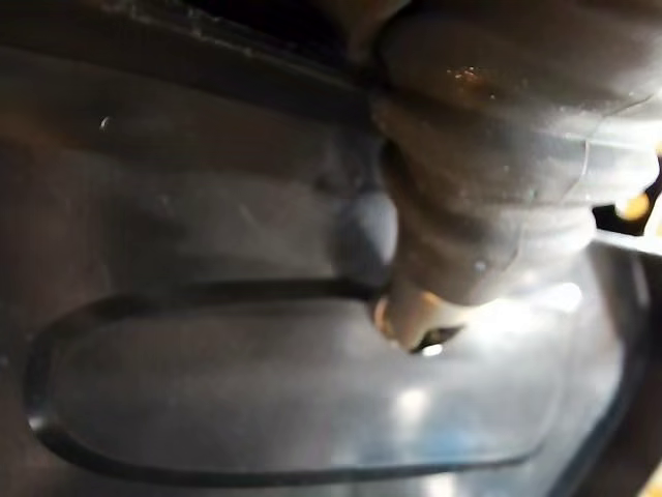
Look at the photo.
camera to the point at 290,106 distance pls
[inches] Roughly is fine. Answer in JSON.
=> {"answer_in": 4}
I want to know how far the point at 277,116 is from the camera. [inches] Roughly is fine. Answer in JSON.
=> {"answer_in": 4}
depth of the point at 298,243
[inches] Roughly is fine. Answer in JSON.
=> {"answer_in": 5}
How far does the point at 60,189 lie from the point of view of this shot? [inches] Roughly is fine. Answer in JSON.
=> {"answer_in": 4}
